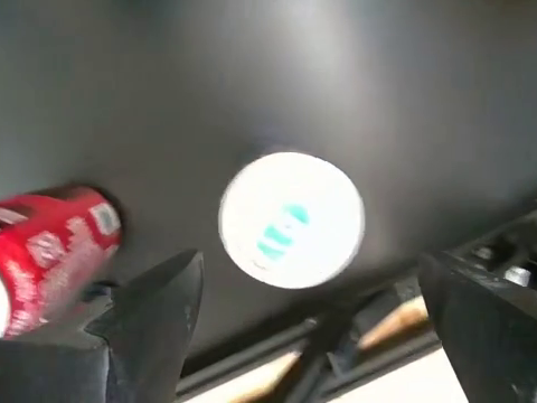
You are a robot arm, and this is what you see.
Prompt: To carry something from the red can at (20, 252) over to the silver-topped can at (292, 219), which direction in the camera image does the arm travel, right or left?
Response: right

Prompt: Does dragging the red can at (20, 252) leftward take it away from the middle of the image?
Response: yes

